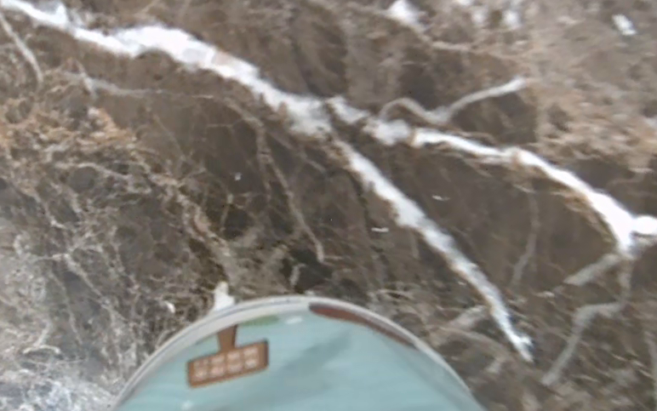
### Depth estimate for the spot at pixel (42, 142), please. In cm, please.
14.9 centimetres

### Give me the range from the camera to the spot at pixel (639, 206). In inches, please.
7.1 inches

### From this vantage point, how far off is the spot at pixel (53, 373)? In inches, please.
5.9 inches

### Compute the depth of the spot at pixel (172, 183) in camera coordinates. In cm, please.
15.5 centimetres

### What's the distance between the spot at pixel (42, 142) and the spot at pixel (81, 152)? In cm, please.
1.0 centimetres

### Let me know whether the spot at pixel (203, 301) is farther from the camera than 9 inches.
no

